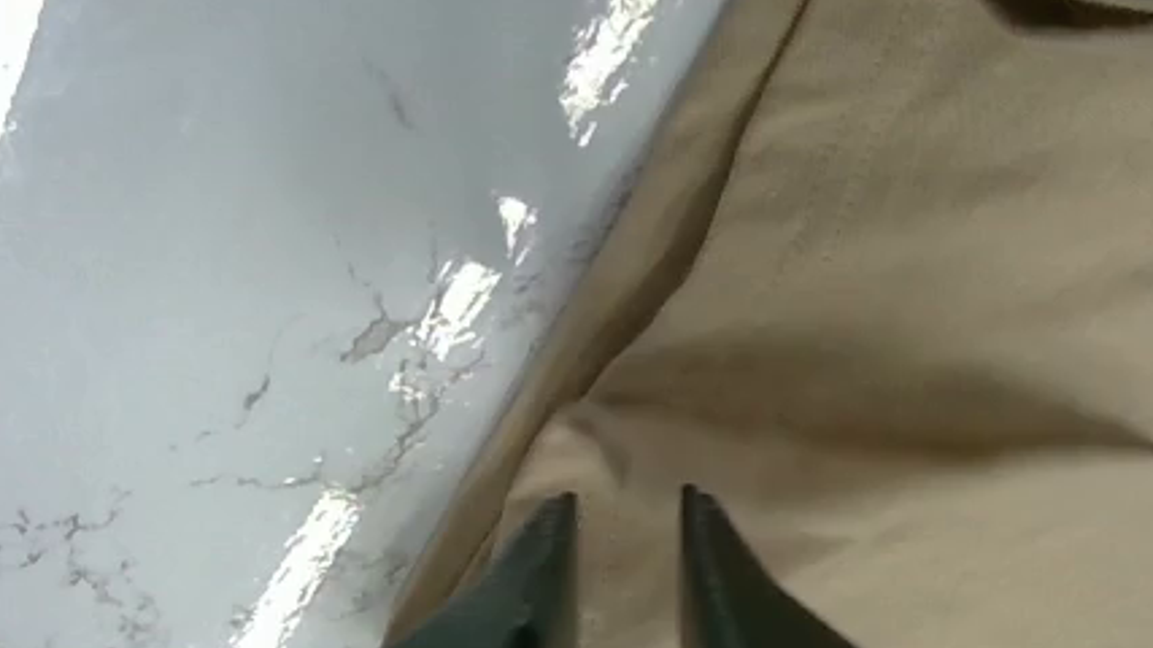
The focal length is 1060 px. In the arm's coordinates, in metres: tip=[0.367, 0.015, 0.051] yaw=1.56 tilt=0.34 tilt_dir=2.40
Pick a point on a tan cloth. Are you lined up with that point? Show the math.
Tan cloth: at (1057, 325)
Where the gripper would land: (573, 364)
Offset right in the image ≈ 0.094 m
Offset up in the image ≈ -0.007 m (as if seen from straight overhead; perspective puts the point's pixel above the landing spot)
Image right, in the arm's axes = (cos(yaw), sin(yaw)) = (cos(1.56), sin(1.56)) = (0.011, 1.000)
Image up, in the arm's axes = (-sin(yaw), cos(yaw)) = (-1.000, 0.011)
Move = offset right * image right + offset up * image up = 0.094 * (0.011, 1.000) + (-0.007) * (-1.000, 0.011) = (0.008, 0.094) m
New position = tip + move = (0.367, 0.015) + (0.008, 0.094) = (0.375, 0.109) m
Length of the move = sqrt(0.008^2 + 0.094^2) = 0.094 m
Lined up (within 0.02 m)? 0.094 >= 0.02, so no
